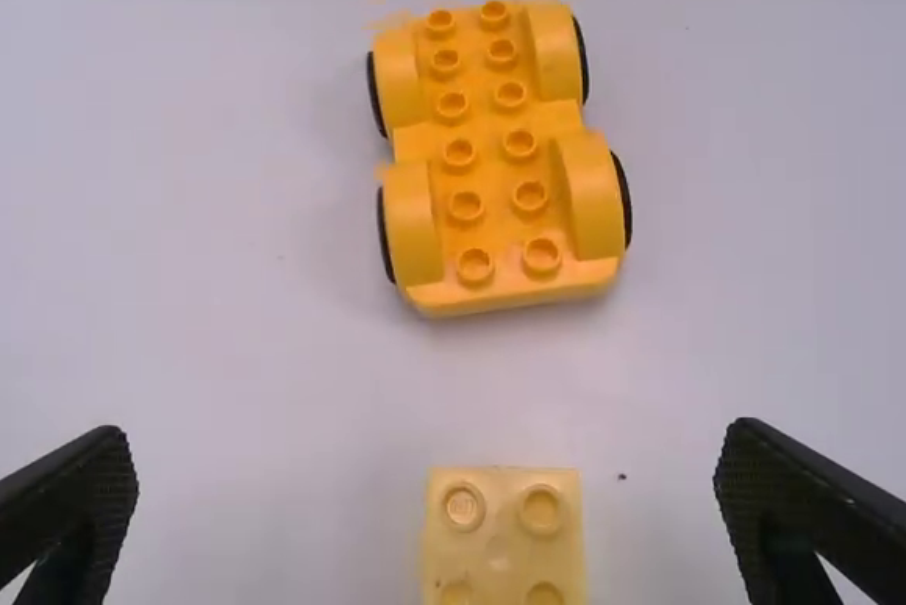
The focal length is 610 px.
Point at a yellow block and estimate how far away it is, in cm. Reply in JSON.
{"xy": [502, 526], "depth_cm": 12.2}
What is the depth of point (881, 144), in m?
0.169
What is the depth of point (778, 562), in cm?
8.1
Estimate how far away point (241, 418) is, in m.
0.161
